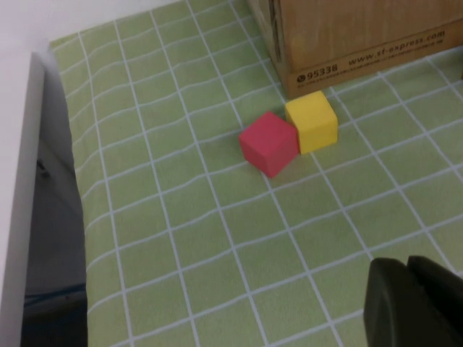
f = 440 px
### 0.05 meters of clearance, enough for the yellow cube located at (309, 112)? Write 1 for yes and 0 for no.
1

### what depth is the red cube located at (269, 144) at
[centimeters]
39.0 centimeters from the camera.

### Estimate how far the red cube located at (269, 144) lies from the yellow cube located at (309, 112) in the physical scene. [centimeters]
About 5.0 centimeters.

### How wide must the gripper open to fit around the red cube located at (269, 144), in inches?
2.0 inches

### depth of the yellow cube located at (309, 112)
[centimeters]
Around 40.2 centimeters.

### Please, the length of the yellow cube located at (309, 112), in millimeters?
About 52 millimeters, I think.

